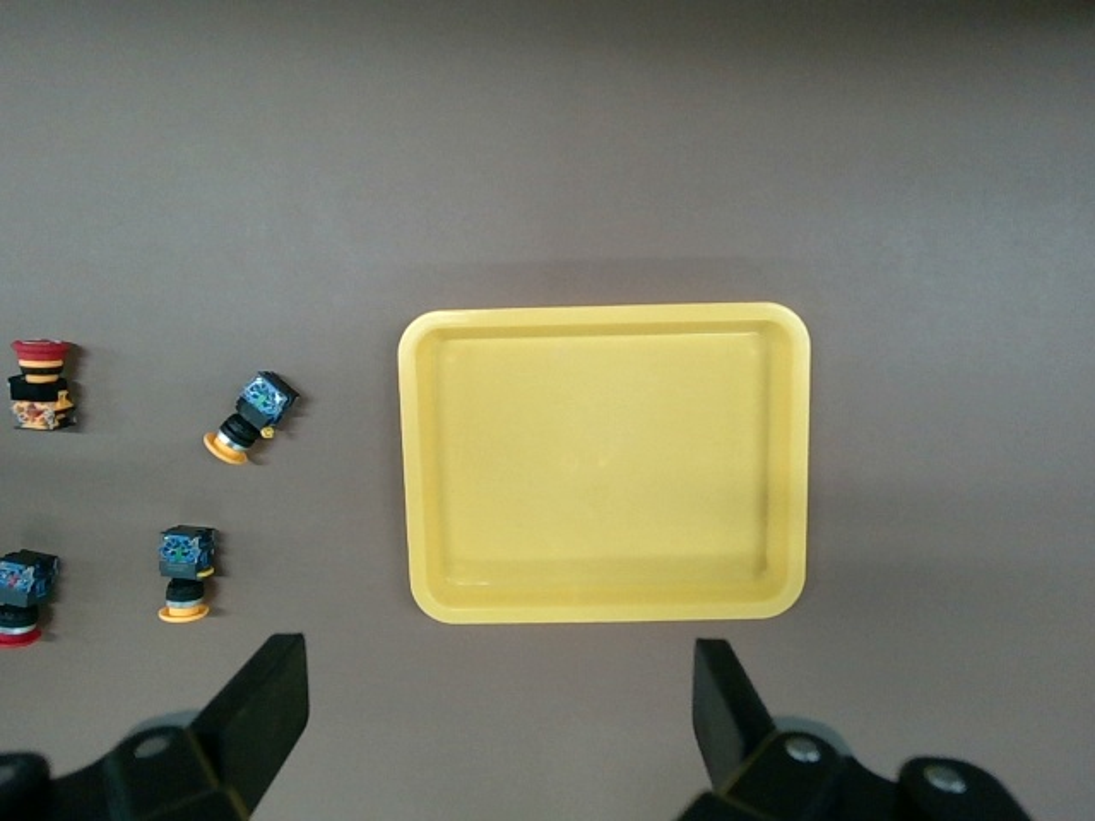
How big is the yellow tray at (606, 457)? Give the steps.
Actual size ≈ 33.3 cm
Edges: (404, 467), (806, 459)
Size in the image = √((806 − 404)² + (467 − 459)²) = 402 px
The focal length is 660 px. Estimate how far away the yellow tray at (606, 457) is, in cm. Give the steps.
Distance = focal length × actual size ÷ size in the image = 660 × 33.3 ÷ 402 = 54.7 cm
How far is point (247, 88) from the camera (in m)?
0.55
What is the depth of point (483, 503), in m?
0.58
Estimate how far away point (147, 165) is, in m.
0.55
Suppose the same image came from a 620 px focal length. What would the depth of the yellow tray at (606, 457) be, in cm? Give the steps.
Distance = focal length × actual size ÷ size in the image = 620 × 33.3 ÷ 402 = 51.4 cm
